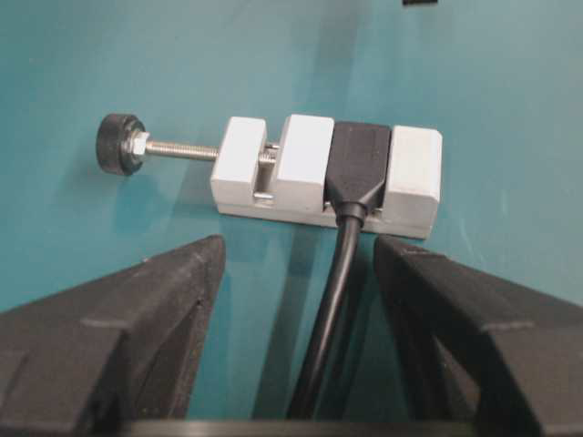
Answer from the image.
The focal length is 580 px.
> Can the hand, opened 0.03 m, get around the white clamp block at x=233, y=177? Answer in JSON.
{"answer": true}
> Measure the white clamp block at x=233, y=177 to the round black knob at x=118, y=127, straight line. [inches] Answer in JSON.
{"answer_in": 1.5}
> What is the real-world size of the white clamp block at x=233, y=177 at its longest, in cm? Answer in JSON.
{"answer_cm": 2.8}
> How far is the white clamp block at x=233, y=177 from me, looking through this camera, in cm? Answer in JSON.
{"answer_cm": 16.7}
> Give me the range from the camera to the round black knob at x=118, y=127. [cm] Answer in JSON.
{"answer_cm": 17.1}
